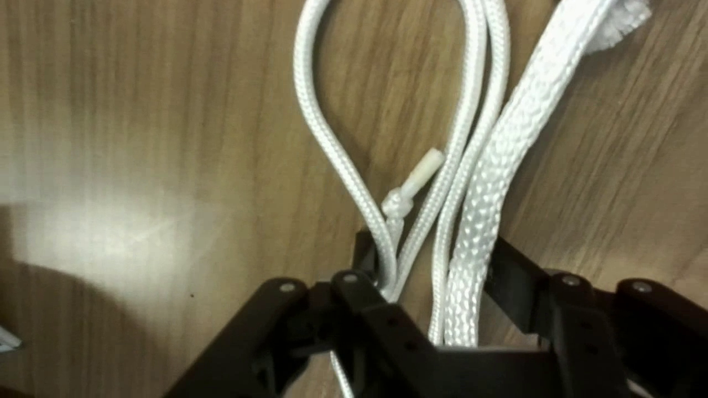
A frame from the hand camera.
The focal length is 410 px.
**Is the spot at pixel column 464, row 370 less than 20 cm away from where the picture was taken? Yes or no?**
yes

**Camera distance of the spot at pixel column 18, row 318?**
approx. 18 cm

**Looking at this photo, what's the depth of the spot at pixel column 298, row 195?**
approx. 16 cm

**What's the depth to the spot at pixel column 161, row 321?**
approx. 18 cm

**Would the spot at pixel column 295, row 61 be more than 8 cm from the camera in this shot? Yes or no?**
yes

**Any idea how far the spot at pixel column 89, row 328 is from the spot at pixel column 464, row 370?**
approx. 18 cm

